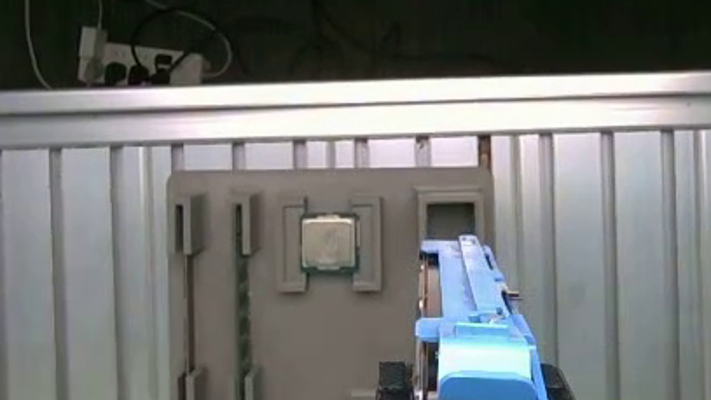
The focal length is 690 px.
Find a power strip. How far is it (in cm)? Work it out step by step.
Location: (107, 65)
Endpoints: (78, 55), (204, 64)
Size in pixels = √((204 − 78)² + (64 − 55)²) = 126 px
True size ≈ 22.1 cm
Depth = focal length × true size ÷ size in pixels = 690 × 22.1 ÷ 126 = 121.0 cm
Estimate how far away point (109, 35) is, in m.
1.297
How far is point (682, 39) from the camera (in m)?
1.306
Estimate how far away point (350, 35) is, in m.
1.296
